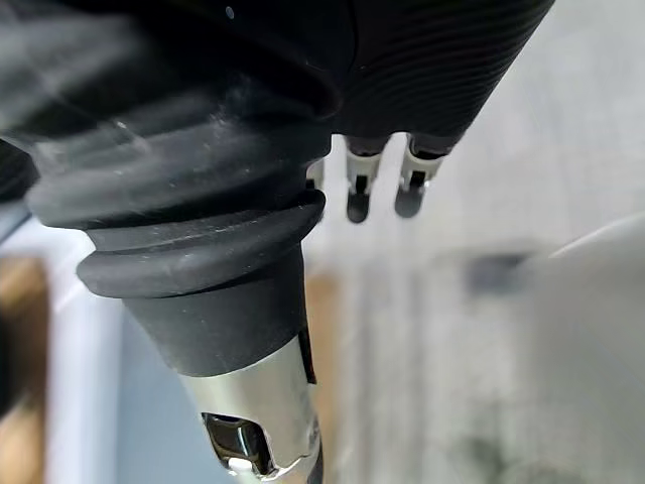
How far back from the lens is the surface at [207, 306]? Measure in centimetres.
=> 6.8 centimetres from the camera.
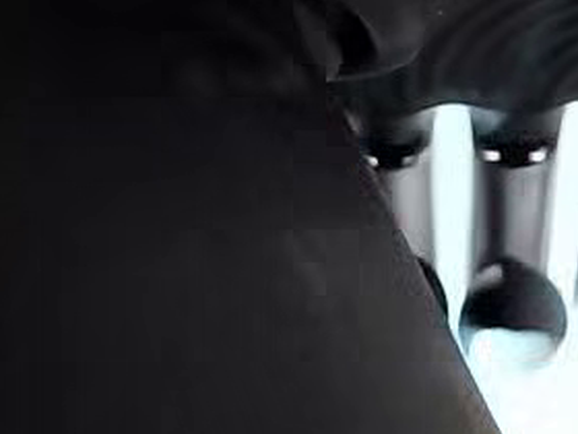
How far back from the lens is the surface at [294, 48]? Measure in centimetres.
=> 6.7 centimetres from the camera.
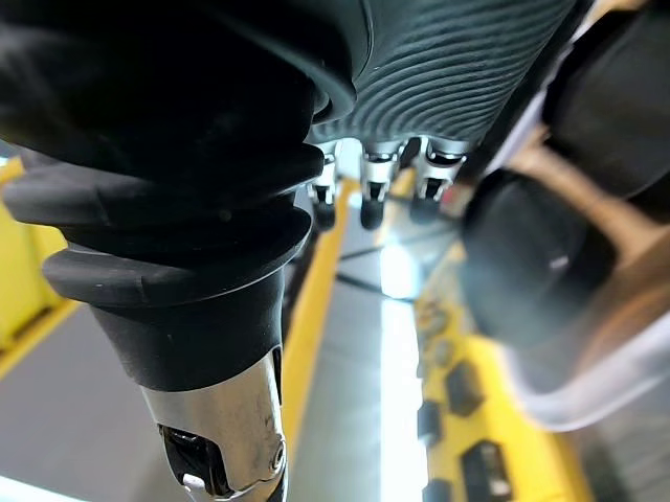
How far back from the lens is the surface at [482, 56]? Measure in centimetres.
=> 7.4 centimetres from the camera.
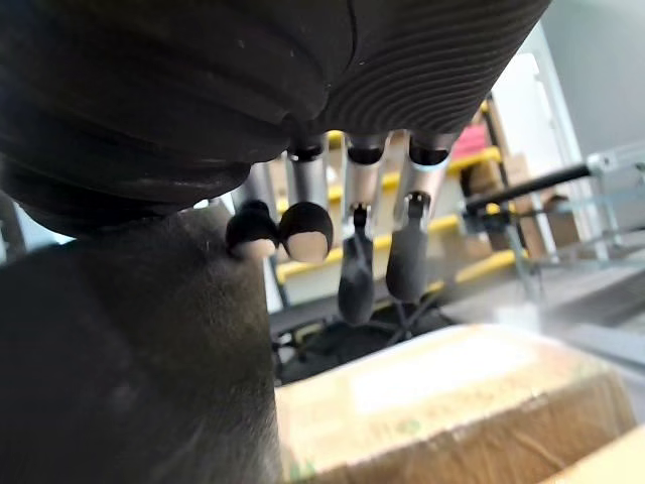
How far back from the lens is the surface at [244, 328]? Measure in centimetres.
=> 9.9 centimetres from the camera.
